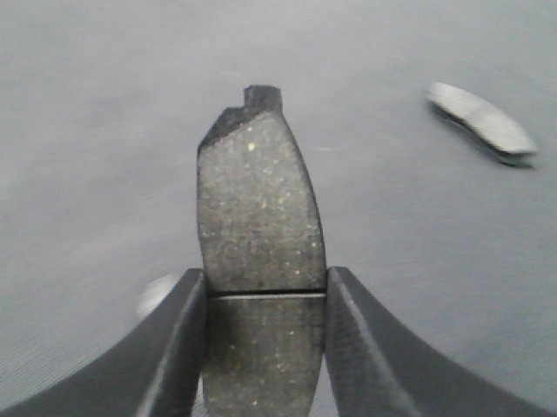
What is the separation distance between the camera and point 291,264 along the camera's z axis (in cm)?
12.1

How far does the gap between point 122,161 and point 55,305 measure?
0.475 feet

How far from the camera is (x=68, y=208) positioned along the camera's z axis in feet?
1.286

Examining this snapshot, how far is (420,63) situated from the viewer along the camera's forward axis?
0.446m

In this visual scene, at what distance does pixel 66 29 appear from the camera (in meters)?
0.567

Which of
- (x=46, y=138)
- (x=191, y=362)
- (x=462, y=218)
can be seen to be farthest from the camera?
(x=46, y=138)

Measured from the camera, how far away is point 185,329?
3.73 inches

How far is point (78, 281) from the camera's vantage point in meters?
0.348

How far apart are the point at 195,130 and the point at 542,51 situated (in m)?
0.358

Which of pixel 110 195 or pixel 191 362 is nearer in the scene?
pixel 191 362

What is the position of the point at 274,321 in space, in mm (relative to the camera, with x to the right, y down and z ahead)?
(2, 37, 121)

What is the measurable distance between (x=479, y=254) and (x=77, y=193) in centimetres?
34.6

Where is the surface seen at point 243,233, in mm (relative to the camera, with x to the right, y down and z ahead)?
(-7, 12, 122)

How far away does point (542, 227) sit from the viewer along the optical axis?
1.075 feet

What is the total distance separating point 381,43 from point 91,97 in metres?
0.325

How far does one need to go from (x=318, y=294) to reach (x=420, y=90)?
13.97 inches

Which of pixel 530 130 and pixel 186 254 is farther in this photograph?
pixel 530 130

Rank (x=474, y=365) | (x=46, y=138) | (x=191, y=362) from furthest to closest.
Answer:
(x=46, y=138), (x=474, y=365), (x=191, y=362)

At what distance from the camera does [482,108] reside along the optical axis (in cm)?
38.6

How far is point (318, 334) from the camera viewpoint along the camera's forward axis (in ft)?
0.393

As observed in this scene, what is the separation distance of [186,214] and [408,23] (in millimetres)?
331

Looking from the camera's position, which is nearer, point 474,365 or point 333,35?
point 474,365

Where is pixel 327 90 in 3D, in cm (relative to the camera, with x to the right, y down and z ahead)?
(6.1, -10.2, 43.9)
